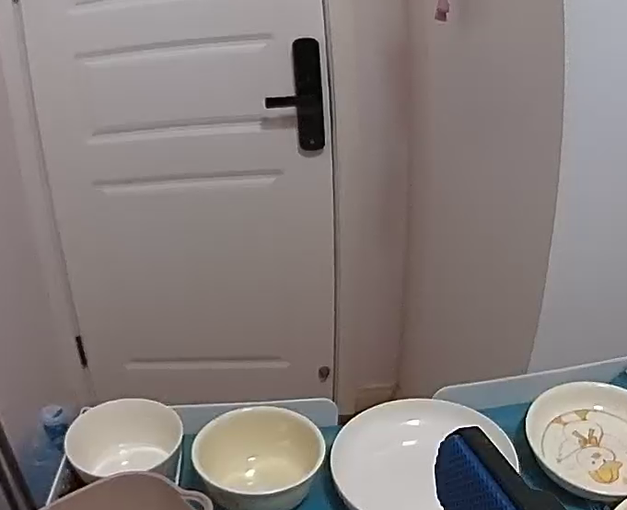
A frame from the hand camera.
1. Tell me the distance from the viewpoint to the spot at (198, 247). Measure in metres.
1.366 metres
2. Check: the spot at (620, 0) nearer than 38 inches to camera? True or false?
True
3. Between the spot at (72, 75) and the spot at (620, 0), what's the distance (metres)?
1.127 metres
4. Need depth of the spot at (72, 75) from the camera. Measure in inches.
46.6 inches
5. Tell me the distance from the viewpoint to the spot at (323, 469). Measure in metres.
0.499 metres
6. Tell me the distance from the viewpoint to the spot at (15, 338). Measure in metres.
1.155 metres
